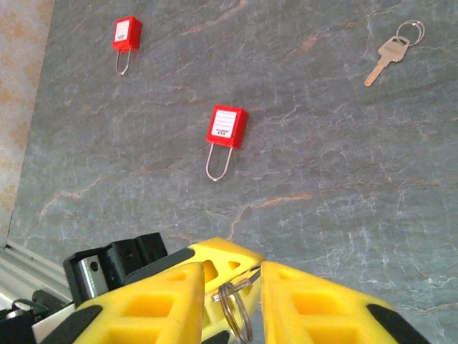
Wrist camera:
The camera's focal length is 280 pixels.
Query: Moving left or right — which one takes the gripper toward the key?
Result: Right
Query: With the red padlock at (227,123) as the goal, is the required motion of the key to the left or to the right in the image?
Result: Left
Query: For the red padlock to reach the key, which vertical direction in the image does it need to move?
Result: Up
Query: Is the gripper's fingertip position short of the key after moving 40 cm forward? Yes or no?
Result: No
